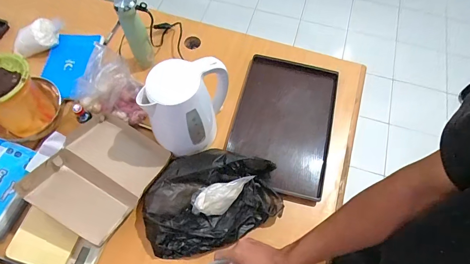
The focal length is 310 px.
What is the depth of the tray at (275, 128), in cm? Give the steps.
Edges: (306, 65), (279, 192)
Physical span ≈ 33.3 cm
Span in the image = √((306 − 279)² + (192 − 65)²) = 130 px
Depth = focal length × physical span / span in the image = 310 × 33.3 / 130 = 79.4 cm
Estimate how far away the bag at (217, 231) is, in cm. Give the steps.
Edges: (142, 205), (284, 206)
Physical span ≈ 30.4 cm
Span in the image = √((284 − 142)² + (206 − 205)²) = 142 px
Depth = focal length × physical span / span in the image = 310 × 30.4 / 142 = 66.4 cm
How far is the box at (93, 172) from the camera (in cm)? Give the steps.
Edges: (127, 124), (57, 221)
Physical span ≈ 26.1 cm
Span in the image = √((127 − 57)² + (221 − 124)²) = 120 px
Depth = focal length × physical span / span in the image = 310 × 26.1 / 120 = 67.4 cm
